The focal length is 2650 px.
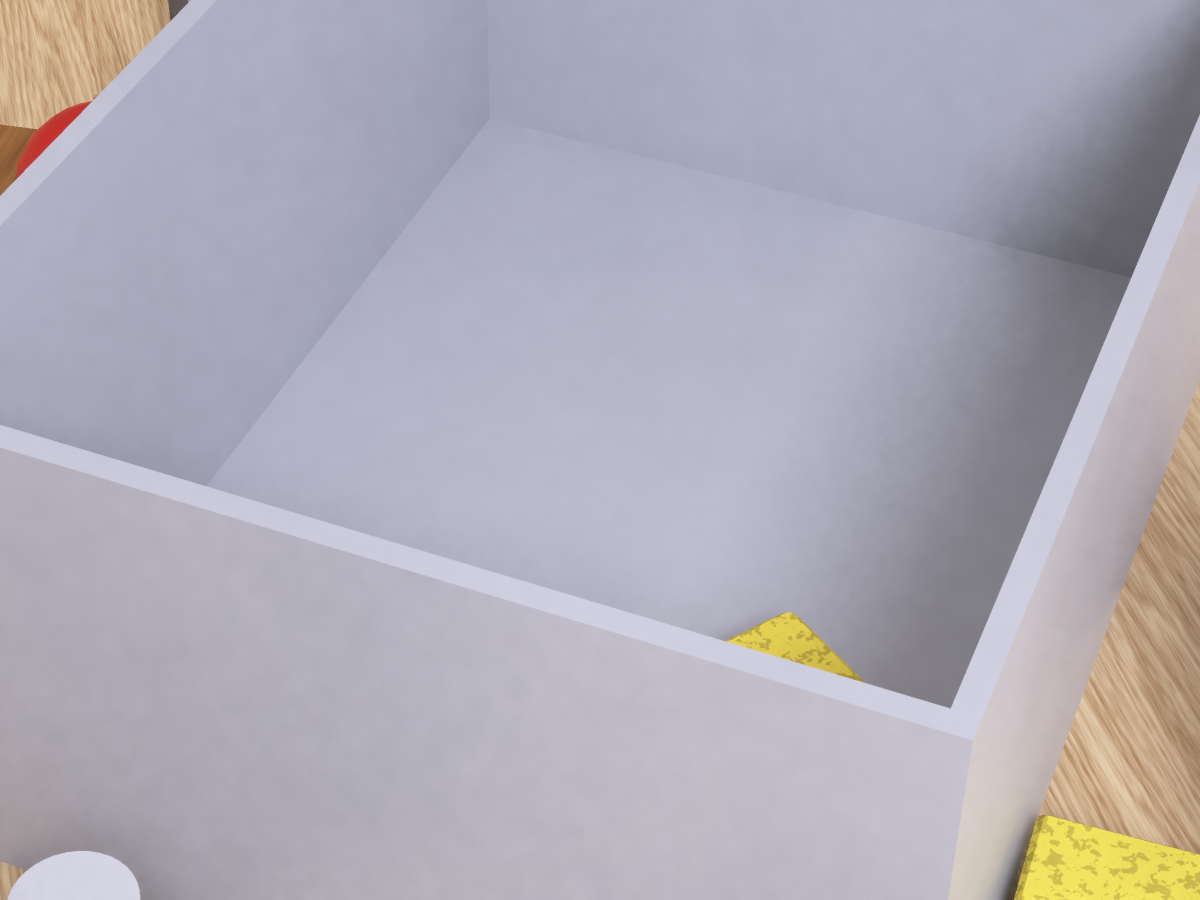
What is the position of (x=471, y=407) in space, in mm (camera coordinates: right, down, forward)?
(-44, -15, 912)

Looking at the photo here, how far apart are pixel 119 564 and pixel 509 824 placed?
0.116m

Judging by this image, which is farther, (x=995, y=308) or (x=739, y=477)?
(x=995, y=308)

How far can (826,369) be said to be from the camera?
92.9 centimetres

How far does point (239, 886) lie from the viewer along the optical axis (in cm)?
72.5

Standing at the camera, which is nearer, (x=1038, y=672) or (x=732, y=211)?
(x=1038, y=672)

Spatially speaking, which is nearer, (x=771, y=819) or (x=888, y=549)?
(x=771, y=819)

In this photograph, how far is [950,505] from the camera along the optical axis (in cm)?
87.8

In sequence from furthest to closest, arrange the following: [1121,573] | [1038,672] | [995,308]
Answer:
1. [995,308]
2. [1121,573]
3. [1038,672]

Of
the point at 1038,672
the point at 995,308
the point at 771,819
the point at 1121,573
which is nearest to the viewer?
the point at 771,819

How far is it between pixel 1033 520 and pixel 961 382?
0.299 metres

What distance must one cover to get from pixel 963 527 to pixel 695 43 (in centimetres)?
22.4

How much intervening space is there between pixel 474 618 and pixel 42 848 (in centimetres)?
20.2

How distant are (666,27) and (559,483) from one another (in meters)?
0.197

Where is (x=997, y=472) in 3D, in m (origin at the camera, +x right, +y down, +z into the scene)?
(0.134, 0.008, 0.890)

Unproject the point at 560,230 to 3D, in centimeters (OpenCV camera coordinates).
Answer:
(-1.5, -8.2, 98.7)

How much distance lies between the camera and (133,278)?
2.597 ft

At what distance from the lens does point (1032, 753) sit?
714 mm

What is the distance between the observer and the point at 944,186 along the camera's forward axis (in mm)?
977

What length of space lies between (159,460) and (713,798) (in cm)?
28.5

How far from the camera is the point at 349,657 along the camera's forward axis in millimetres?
643

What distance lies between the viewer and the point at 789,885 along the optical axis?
2.077 feet

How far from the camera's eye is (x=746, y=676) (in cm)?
59.2
